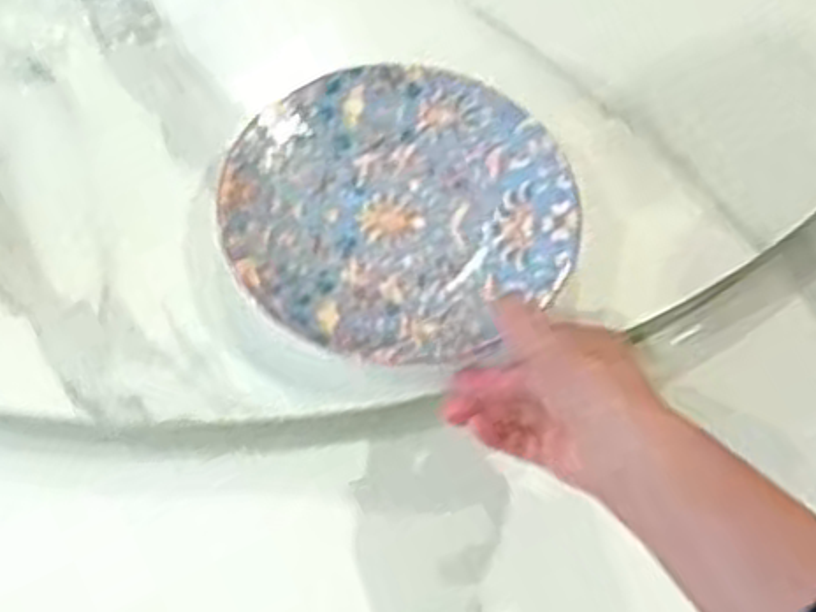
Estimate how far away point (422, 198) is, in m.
0.685
